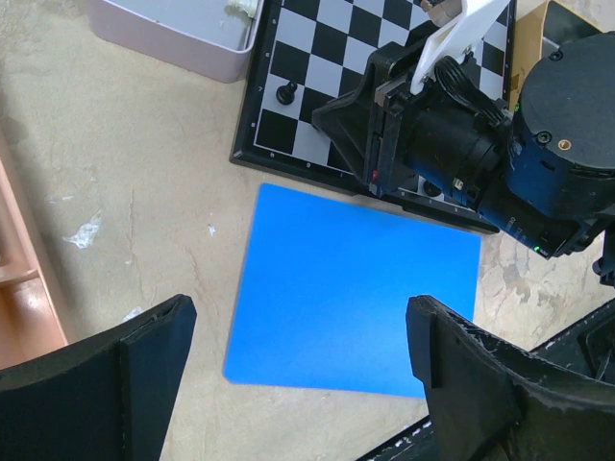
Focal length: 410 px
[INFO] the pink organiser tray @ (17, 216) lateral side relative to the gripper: left
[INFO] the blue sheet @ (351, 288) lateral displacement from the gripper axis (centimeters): right 2.9
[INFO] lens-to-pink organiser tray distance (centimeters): 23.7
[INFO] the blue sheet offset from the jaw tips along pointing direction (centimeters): 12.7
